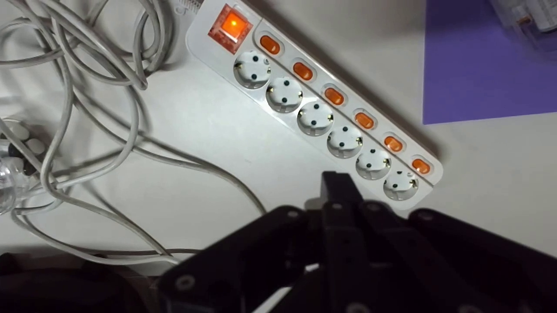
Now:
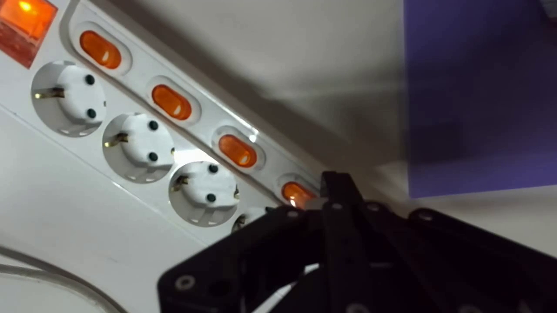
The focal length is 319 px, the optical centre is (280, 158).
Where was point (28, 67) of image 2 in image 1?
[233, 53]
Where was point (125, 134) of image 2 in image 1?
[271, 87]
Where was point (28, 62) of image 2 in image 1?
[234, 51]
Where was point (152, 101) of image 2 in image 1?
[292, 70]
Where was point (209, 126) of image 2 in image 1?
[320, 83]
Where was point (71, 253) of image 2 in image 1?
[224, 157]
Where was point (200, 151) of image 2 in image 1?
[315, 96]
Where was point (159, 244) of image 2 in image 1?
[276, 152]
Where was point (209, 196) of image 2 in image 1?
[312, 122]
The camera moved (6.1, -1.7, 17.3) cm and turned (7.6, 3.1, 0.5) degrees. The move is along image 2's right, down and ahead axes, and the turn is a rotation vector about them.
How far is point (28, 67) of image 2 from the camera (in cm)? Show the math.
Same point in image 1: (233, 53)
Lens distortion: small
Without the rotation = (233, 53) rotated by (-7.6, -3.1, -0.5) degrees = (216, 98)
Shift in x = 216 - 28 = 188 px
Pixels from centre = 216 - 280 = -64 px
Depth = (focal length * move right - pixels from centre * move ahead) / shift = (319 * 6.1 - (-64) * 17.3) / 188 = (1945.9 - (-1107.2)) / 188 = 3053.1 / 188 = 16.2 cm
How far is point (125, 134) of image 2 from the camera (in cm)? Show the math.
Same point in image 1: (271, 87)
Lens distortion: small
Without the rotation = (271, 87) rotated by (-7.6, -3.1, -0.5) degrees = (254, 130)
Shift in x = 254 - 125 = 129 px
Pixels from centre = 254 - 280 = -26 px
Depth = (focal length * move right - pixels from centre * move ahead) / shift = (319 * 6.1 - (-26) * 17.3) / 129 = (1945.9 - (-449.8)) / 129 = 2395.7 / 129 = 18.6 cm
